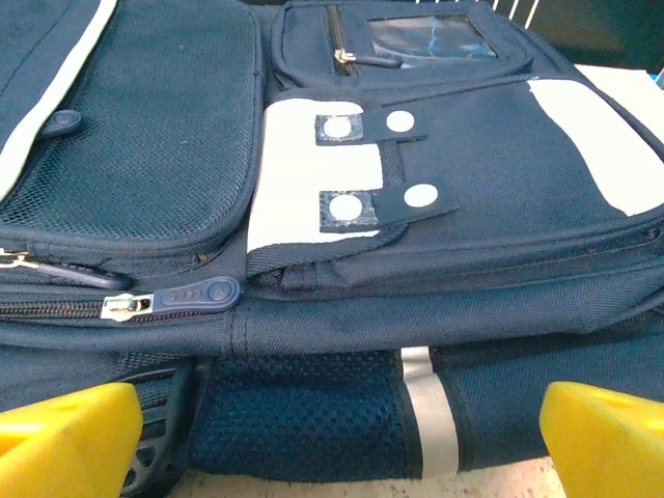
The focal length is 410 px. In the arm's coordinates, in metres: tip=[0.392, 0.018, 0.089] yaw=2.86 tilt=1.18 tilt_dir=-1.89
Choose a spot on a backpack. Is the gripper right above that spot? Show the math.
Backpack: pixel (415, 206)
Where the gripper would land: (325, 466)
Error right in the picture ≈ 0.035 m
Error up in the picture ≈ 0.092 m
Picture right, in the arm's axes = (cos(yaw), sin(yaw)) = (cos(2.86), sin(2.86)) = (-0.961, 0.278)
Picture up, in the arm's axes = (-sin(yaw), cos(yaw)) = (-0.278, -0.961)
Move = error right × picture right + error up × picture up = 0.035 × (-0.961, 0.278) + 0.092 × (-0.278, -0.961) = (-0.059, -0.079) m
Target = tip + move = (0.392, 0.018) + (-0.059, -0.079) = (0.333, -0.061) m
Length of the move = √((-0.059)² + (-0.079)²) = 0.099 m
Lined up (within 0.02 m)? 0.099 ≥ 0.02, so no
